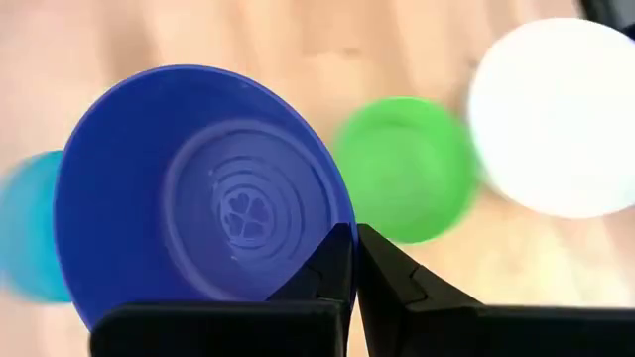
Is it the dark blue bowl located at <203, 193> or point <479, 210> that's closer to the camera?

The dark blue bowl located at <203, 193>.

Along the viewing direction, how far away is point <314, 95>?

31.1 centimetres or so.

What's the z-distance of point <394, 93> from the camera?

I'd say 31.3 centimetres.

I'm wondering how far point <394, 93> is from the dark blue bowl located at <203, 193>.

Roughly 23.0 centimetres.

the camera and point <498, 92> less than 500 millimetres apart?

Yes

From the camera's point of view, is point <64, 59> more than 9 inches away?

Yes

